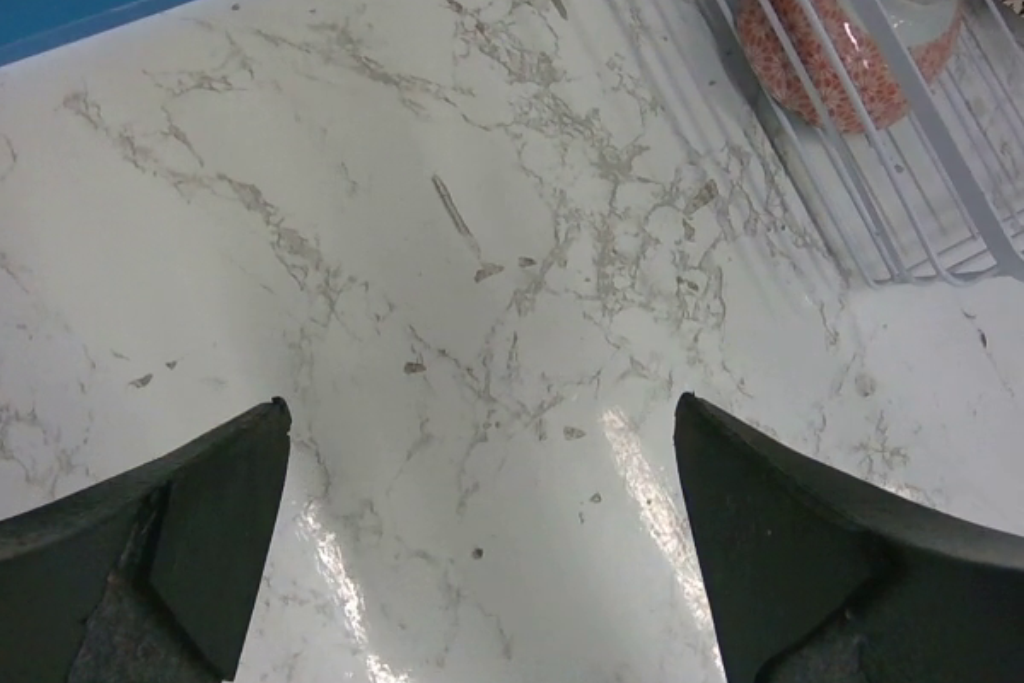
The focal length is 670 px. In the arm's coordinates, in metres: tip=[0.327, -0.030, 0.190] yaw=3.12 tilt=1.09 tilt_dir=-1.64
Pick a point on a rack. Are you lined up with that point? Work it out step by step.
Rack: pixel (915, 200)
Going straight down, the gripper lands at: (445, 448)
Gap right in the image ≈ 0.271 m
Gap up in the image ≈ 0.143 m
Image right, in the arm's axes = (cos(yaw), sin(yaw)) = (cos(3.12), sin(3.12)) = (-1.000, 0.022)
Image up, in the arm's axes = (-sin(yaw), cos(yaw)) = (-0.022, -1.000)
Move = gap right × image right + gap up × image up = 0.271 × (-1.000, 0.022) + 0.143 × (-0.022, -1.000) = (-0.274, -0.137) m
Target = tip + move = (0.327, -0.030) + (-0.274, -0.137) = (0.053, -0.167) m
Length of the move = √((-0.274)² + (-0.137)²) = 0.306 m
Lined up (within 0.02 m)? 0.306 ≥ 0.02, so no
